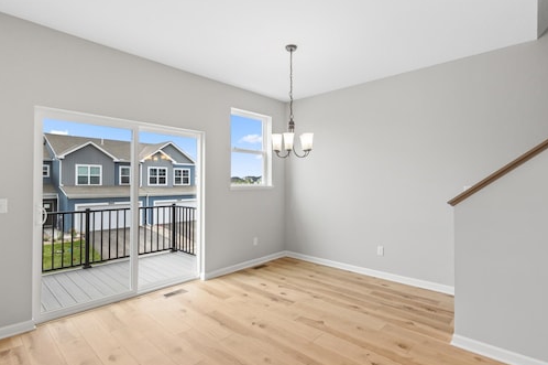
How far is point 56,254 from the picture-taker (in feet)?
13.4

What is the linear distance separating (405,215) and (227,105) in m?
3.02

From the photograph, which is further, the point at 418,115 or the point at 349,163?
the point at 349,163

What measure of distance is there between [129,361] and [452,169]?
3867 mm

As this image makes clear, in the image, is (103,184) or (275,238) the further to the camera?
(275,238)

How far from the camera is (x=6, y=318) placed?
2543 mm

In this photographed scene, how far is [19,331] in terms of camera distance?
102 inches

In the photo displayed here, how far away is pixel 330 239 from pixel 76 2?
4.18 metres

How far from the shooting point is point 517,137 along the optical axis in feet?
10.0

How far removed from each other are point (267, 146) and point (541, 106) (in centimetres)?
362

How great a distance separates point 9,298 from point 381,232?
419 cm

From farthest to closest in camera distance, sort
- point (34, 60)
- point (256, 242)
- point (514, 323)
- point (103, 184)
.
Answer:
point (256, 242), point (103, 184), point (34, 60), point (514, 323)

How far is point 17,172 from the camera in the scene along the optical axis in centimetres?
262

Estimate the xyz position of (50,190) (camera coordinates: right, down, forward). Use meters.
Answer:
(-2.27, 0.08, 2.92)

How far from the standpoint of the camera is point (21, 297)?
2.62 metres

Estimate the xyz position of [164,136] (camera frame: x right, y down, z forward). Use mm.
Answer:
(-1428, -604, 3739)

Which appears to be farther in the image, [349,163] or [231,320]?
[349,163]

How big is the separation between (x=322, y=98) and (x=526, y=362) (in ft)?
13.1

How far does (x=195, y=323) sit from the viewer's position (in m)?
2.75

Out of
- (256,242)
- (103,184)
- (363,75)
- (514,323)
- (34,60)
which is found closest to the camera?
(514,323)

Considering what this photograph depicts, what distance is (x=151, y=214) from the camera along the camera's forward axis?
15.3 feet

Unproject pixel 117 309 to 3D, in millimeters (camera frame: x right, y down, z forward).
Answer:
(-1684, 1364, 3073)

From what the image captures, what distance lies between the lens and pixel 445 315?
287 centimetres
